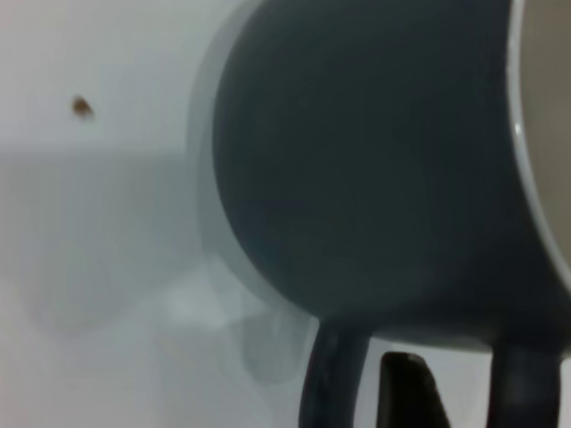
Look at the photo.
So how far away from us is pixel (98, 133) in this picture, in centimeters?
15.6 centimeters.
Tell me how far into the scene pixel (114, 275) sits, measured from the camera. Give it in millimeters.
158 millimeters.
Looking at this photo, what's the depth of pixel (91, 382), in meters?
0.154 meters.
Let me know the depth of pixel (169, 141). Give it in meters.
0.166 meters.
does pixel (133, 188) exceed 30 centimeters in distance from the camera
No.
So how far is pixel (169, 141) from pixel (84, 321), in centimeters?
5.0 centimeters.
